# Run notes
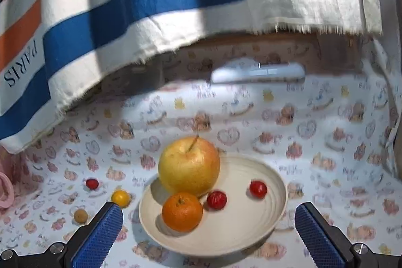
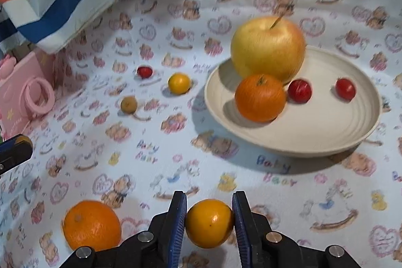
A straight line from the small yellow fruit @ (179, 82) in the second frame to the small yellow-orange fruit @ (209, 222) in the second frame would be 199 millimetres long.
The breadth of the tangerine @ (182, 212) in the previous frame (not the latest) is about 49 millimetres.
